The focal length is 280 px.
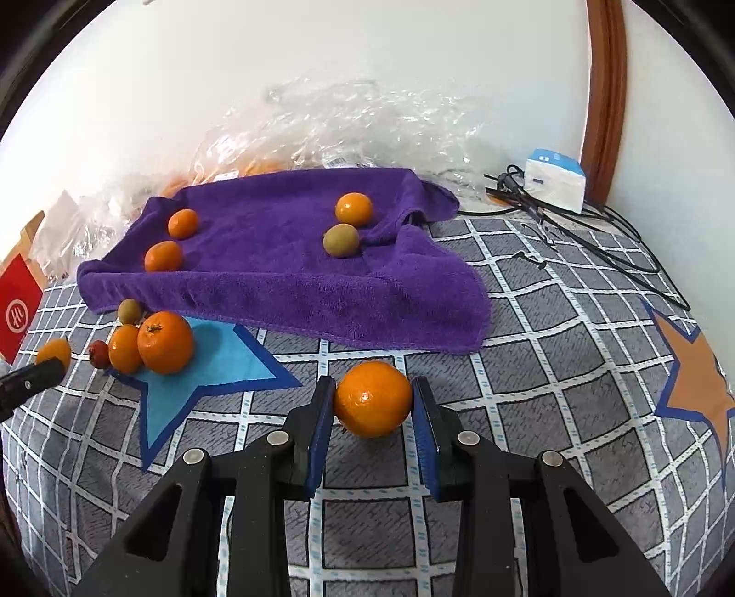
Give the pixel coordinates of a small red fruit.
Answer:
(98, 354)

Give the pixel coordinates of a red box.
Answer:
(19,312)

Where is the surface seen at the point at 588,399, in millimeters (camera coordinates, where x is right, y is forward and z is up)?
(120, 118, -48)

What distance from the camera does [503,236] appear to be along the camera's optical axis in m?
0.233

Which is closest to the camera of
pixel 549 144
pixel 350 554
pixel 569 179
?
pixel 350 554

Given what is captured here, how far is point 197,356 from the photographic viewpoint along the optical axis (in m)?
0.161

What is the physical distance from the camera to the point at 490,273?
0.668ft

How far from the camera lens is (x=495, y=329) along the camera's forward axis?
164 millimetres

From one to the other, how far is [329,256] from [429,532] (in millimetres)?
195

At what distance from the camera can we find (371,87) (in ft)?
1.101

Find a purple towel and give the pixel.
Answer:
[276, 271]

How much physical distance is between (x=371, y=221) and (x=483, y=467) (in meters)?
0.230

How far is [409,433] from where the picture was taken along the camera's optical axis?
0.407 feet

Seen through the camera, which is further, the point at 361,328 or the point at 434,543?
the point at 361,328

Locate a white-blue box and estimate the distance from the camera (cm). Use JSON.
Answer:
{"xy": [554, 179], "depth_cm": 28.6}

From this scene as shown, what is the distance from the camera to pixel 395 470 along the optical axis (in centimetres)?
11.2

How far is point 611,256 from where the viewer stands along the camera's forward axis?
8.70 inches

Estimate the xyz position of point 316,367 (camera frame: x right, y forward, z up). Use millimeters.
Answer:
(-31, 155, -31)

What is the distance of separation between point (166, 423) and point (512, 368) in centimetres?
20.4

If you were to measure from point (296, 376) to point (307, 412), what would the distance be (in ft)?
0.213

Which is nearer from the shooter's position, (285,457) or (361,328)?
(285,457)
